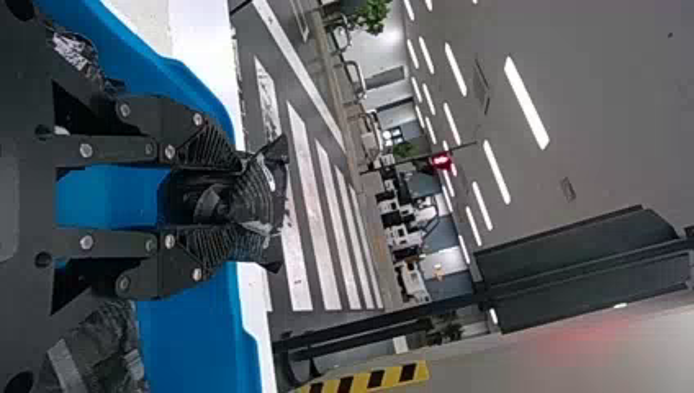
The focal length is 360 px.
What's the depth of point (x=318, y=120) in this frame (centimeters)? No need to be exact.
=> Roughly 527 centimeters from the viewpoint.
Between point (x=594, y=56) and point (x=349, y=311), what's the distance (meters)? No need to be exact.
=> roughly 3.33 meters
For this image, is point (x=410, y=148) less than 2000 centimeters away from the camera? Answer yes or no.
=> yes
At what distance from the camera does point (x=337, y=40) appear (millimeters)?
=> Close to 8025 millimeters.
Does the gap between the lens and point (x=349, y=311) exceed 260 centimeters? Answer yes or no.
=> yes
